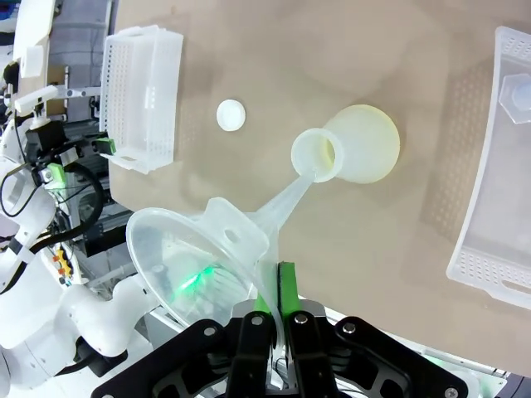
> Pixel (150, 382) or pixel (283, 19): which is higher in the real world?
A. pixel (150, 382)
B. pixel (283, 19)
A. pixel (150, 382)
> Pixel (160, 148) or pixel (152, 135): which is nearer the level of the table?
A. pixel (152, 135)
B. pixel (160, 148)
B. pixel (160, 148)
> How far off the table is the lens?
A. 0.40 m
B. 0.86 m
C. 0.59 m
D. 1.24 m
A. 0.40 m
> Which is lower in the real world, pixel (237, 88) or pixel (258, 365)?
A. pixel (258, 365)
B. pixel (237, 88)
B. pixel (237, 88)
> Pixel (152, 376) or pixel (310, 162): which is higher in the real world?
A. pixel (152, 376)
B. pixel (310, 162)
A. pixel (152, 376)
